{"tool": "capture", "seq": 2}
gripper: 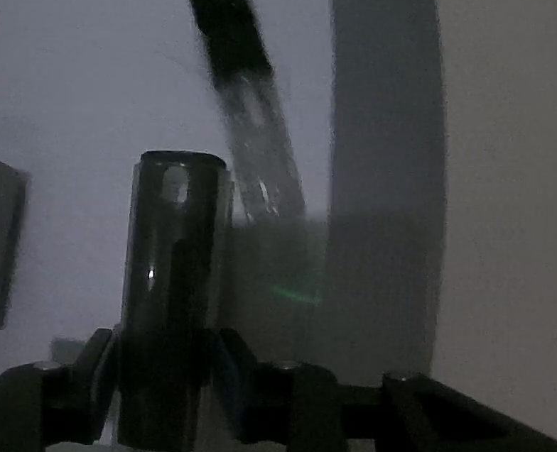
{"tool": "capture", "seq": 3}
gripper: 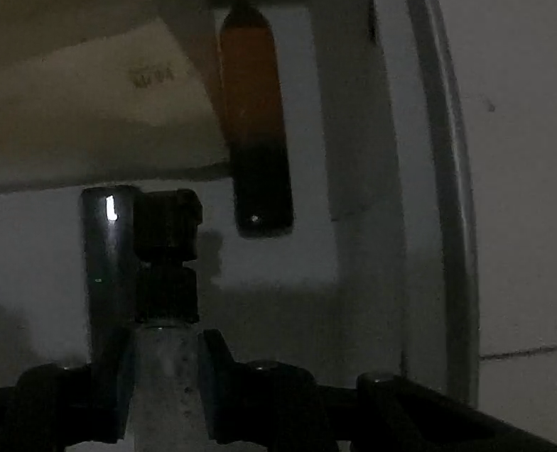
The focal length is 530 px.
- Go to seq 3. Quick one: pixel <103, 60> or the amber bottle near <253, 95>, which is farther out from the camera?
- The amber bottle near <253, 95>.
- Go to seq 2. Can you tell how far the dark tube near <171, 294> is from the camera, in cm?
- 13.0 centimetres.
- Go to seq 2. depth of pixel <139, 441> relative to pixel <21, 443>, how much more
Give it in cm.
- 6.3 centimetres.
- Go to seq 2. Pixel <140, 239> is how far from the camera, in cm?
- 13.2 centimetres.
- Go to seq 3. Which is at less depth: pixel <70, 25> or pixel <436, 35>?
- Pixel <436, 35>.
